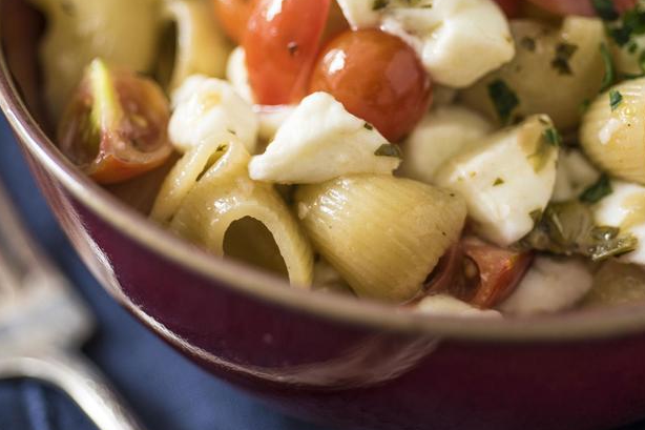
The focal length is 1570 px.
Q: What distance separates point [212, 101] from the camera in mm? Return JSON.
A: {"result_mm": 245}
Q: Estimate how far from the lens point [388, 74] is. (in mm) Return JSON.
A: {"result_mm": 241}
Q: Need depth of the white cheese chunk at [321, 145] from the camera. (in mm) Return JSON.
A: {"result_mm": 233}
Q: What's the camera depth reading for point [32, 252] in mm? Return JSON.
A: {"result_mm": 290}
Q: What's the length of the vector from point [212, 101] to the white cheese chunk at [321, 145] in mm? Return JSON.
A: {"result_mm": 22}
